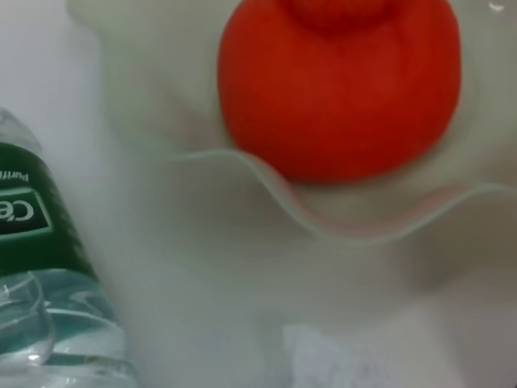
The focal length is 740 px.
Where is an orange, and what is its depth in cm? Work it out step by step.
Pixel: (339, 63)
Edges: (217, 65), (461, 65)
Size in the image = 461 - 217 = 244 px
Actual size ≈ 8.5 cm
Distance from the camera = focal length * actual size / size in the image = 740 * 8.5 / 244 = 25.8 cm
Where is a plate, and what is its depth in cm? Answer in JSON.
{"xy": [177, 108], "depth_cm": 28.9}
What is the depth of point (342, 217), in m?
0.273
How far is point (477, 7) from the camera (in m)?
0.322
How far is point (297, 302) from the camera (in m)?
0.259
